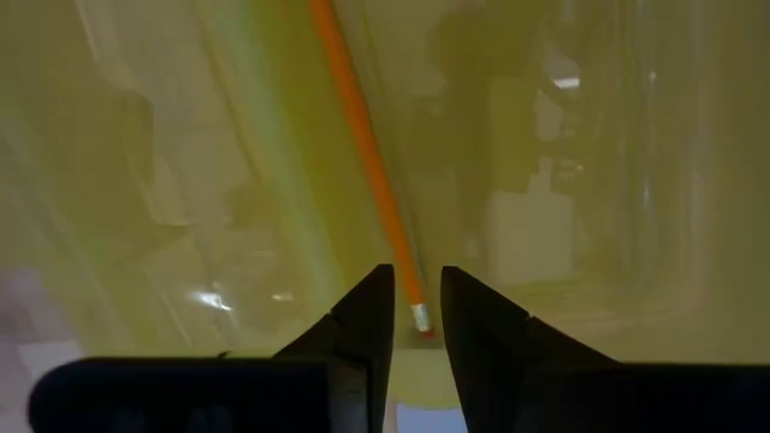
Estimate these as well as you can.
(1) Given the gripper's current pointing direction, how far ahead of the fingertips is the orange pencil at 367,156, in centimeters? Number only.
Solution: 5.8
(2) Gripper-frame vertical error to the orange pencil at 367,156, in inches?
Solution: up 1.0
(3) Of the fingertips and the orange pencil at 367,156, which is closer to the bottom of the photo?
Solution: the fingertips
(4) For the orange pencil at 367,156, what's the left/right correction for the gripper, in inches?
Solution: left 0.7
